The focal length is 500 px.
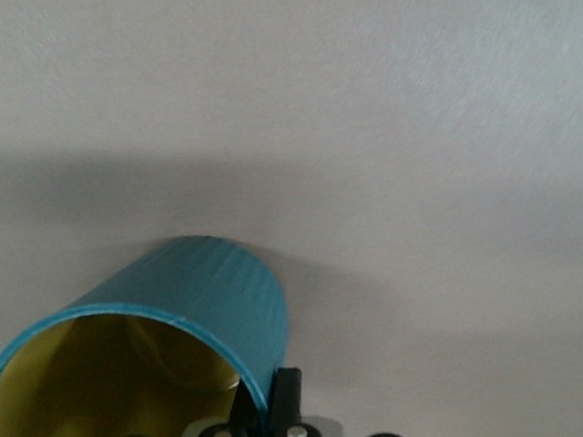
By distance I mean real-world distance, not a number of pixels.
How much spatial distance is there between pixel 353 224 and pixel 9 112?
14.7 cm

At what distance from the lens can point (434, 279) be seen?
0.686 feet

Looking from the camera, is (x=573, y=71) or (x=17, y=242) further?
(x=17, y=242)

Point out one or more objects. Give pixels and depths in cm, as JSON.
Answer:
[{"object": "cup", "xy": [200, 289], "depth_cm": 14.7}]

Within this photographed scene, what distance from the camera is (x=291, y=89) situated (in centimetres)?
19.6

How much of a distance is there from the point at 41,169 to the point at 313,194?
112mm

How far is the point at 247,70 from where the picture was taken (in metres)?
0.196

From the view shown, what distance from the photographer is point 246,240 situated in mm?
209

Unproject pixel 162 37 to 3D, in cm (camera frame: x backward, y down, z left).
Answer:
(-19.5, -7.1, 5.0)

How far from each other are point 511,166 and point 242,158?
4.29 inches

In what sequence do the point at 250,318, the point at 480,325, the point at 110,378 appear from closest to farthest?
the point at 250,318, the point at 110,378, the point at 480,325

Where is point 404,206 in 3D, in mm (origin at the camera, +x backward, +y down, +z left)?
(-204, -5, -47)

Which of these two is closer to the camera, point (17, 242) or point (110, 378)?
point (110, 378)

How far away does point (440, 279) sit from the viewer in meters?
0.209

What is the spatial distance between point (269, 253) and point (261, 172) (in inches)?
1.34

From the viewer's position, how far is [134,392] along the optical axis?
19.5 cm

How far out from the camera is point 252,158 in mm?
202

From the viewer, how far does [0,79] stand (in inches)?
7.89
